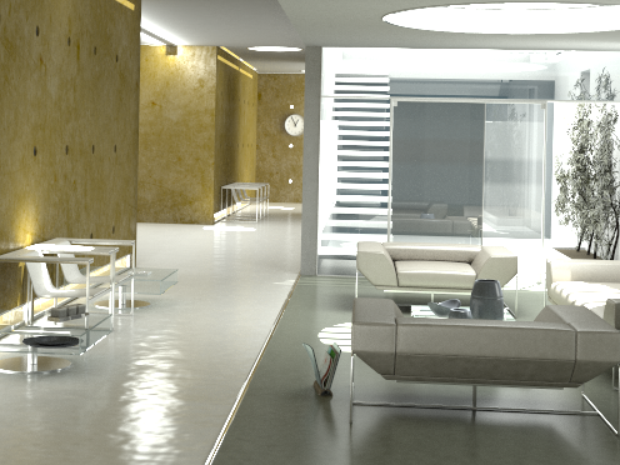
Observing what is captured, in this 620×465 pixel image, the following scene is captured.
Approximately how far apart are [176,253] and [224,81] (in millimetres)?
6930

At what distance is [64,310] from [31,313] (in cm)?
42

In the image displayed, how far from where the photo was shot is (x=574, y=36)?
11.3 metres

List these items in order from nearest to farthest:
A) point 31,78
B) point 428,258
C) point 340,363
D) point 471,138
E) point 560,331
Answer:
point 560,331 → point 340,363 → point 31,78 → point 428,258 → point 471,138

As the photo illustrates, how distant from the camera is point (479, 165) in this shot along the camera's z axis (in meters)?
12.9

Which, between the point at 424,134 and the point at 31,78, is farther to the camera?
the point at 424,134

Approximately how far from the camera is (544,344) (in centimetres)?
622

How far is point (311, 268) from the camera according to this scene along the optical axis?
13.2m

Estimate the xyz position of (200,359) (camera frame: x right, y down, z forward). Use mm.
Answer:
(-786, 905, 7997)

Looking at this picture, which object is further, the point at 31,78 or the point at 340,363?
the point at 31,78

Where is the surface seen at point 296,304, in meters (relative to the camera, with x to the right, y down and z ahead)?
(-0.13, 0.69, 10.81)

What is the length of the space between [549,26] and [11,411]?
6832mm

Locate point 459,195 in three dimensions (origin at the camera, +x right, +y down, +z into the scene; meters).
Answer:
(1.73, -0.43, 12.98)

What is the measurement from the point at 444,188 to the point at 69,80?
483 centimetres

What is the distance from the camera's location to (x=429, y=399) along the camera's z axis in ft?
22.9

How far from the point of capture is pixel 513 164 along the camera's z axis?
509 inches

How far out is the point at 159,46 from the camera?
20.2m

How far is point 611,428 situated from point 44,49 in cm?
557

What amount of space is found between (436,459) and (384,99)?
7770mm

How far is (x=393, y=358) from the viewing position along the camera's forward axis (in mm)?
6304

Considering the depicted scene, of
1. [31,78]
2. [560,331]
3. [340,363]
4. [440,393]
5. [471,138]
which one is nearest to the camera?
[560,331]

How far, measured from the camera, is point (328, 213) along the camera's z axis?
13105 millimetres

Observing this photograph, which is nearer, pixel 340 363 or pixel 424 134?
pixel 340 363
